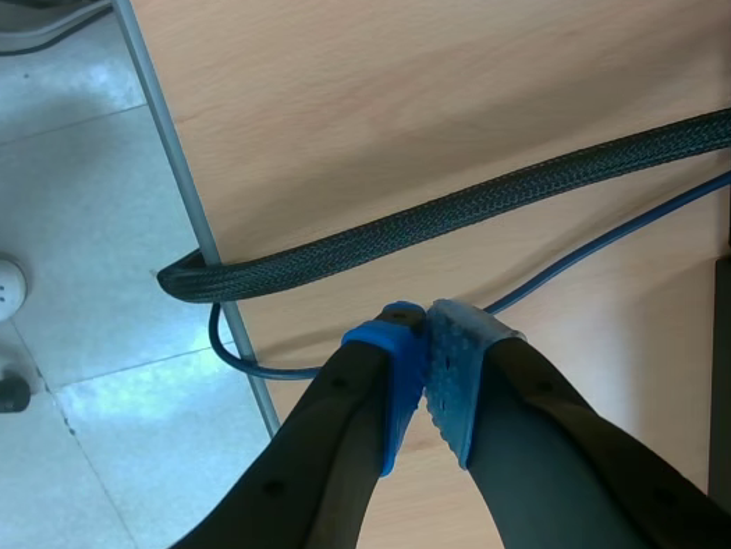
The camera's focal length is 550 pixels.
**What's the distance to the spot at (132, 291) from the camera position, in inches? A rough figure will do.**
42 in.

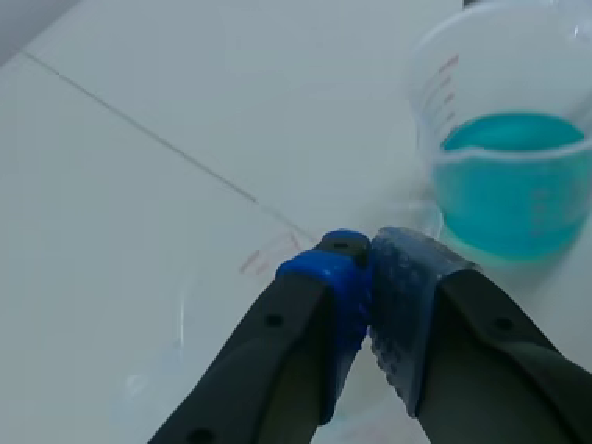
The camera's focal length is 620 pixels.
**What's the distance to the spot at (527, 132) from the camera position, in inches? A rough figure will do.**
12 in.

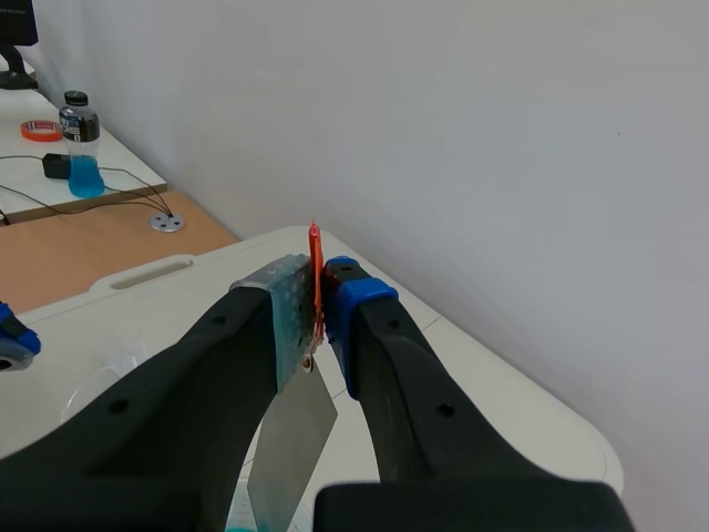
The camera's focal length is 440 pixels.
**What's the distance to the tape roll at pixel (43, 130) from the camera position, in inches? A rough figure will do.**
44 in.

